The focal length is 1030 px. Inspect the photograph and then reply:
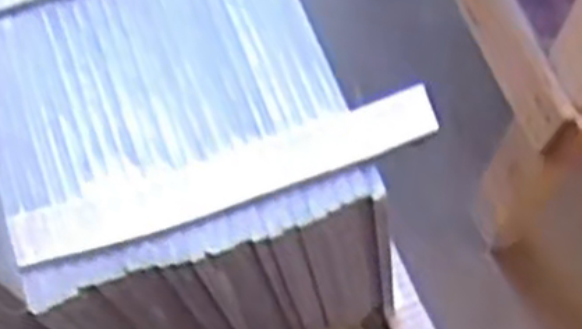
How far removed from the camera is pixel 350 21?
4.441 feet

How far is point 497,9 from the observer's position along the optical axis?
102.8 centimetres

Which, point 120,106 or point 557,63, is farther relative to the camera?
point 557,63

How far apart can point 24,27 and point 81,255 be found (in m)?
0.196

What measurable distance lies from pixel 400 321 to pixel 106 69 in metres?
0.390

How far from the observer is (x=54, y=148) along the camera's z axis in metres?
0.712

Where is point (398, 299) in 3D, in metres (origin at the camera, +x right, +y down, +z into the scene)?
(0.101, 0.126, 0.986)

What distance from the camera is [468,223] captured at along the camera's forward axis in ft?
3.766

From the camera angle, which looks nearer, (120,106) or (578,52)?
(120,106)

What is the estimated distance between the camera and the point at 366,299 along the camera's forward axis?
0.955 meters

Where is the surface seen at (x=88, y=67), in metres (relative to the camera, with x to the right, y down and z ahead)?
(-0.148, -0.071, 0.743)

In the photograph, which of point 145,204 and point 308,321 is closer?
point 145,204

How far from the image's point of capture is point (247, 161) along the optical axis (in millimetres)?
716

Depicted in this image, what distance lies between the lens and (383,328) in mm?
977

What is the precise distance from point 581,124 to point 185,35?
0.373 metres

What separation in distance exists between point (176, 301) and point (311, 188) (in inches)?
5.55

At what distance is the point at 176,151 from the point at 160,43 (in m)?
0.089

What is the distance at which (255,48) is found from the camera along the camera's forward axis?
2.470ft

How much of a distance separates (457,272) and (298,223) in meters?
0.484

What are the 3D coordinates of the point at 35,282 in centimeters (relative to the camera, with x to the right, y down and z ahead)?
(-16.7, 7.7, 66.2)

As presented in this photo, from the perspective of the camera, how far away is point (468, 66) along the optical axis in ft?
4.483
